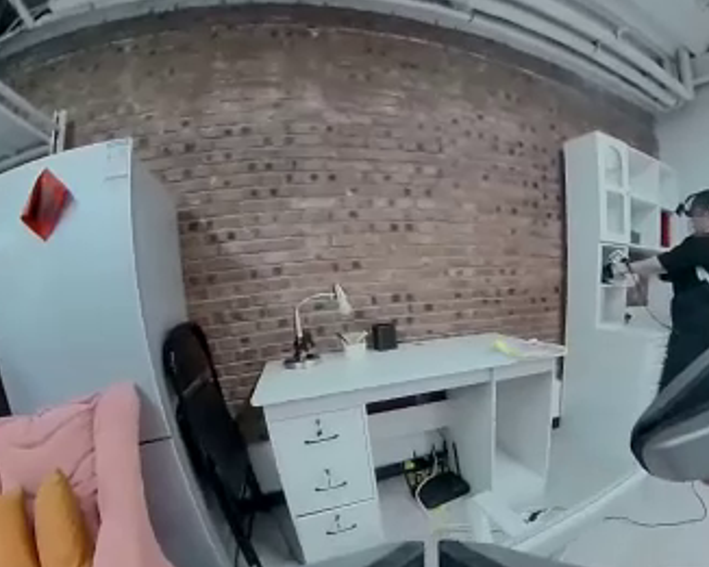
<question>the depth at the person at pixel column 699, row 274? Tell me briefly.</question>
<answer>The z-distance from the camera to the person at pixel column 699, row 274 is 3.2 feet.</answer>
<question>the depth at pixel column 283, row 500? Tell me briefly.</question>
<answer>The z-distance from the camera to pixel column 283, row 500 is 4.8 feet.</answer>
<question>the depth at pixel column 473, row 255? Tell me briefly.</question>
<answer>The z-distance from the camera to pixel column 473, row 255 is 5.7 feet.</answer>
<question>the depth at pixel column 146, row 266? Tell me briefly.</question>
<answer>The z-distance from the camera to pixel column 146, row 266 is 3.2 feet.</answer>
